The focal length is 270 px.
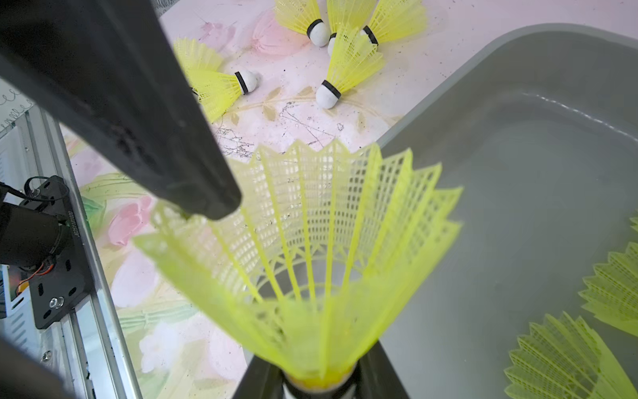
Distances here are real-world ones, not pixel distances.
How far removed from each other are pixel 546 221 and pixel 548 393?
0.375 feet

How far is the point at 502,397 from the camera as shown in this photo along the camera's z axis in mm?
195

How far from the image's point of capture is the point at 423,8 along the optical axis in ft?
0.91

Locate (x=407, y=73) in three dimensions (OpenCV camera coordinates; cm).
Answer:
(10.1, -13.5, 30.2)

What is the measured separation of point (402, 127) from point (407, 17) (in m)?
0.16

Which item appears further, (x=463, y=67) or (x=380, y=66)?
(x=380, y=66)

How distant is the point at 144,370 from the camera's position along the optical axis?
267 millimetres

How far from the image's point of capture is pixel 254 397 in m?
0.07

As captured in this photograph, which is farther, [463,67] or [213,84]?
[213,84]

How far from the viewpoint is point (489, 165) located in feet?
0.81

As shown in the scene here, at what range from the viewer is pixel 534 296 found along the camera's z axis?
0.680ft

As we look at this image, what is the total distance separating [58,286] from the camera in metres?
0.31

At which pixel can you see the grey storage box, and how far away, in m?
(535, 161), 0.237 m

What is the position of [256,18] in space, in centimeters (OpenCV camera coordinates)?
(-9.8, -26.5, 40.3)

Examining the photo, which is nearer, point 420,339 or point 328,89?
point 420,339

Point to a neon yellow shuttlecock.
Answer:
(309, 264)

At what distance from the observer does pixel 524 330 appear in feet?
0.67

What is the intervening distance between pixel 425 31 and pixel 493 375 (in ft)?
1.08

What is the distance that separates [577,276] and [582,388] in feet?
0.23
